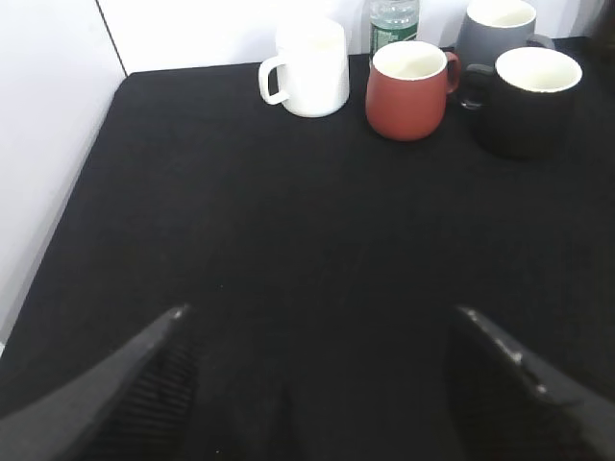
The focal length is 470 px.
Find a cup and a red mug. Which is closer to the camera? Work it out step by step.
Cup: at (310, 62), depth ≈ 51.9 cm
Red mug: at (410, 82), depth ≈ 47.2 cm
Depths: 47.2 < 51.9
Closer: red mug
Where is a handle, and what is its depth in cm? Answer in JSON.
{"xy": [272, 62], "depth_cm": 52.0}
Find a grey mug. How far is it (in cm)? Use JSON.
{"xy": [501, 26], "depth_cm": 53.1}
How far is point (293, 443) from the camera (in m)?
0.317
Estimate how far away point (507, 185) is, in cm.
46.6
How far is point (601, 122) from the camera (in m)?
0.523
